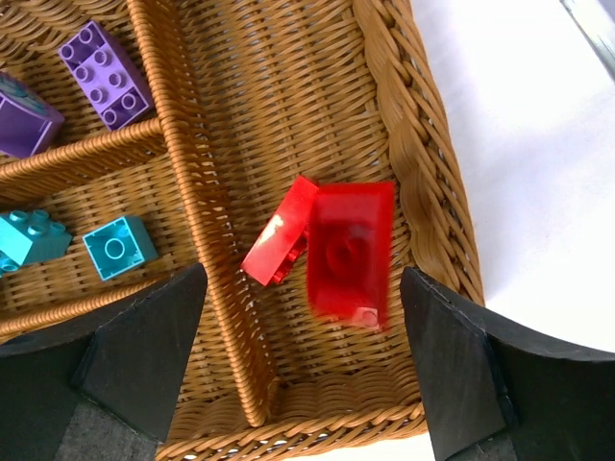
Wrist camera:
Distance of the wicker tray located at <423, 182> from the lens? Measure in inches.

7.2 inches

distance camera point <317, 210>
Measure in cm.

17.9 centimetres

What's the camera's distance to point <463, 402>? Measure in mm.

87 millimetres

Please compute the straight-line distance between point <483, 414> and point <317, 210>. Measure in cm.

11.7 centimetres

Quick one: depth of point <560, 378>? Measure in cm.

5.2 centimetres

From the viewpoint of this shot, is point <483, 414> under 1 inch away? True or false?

false

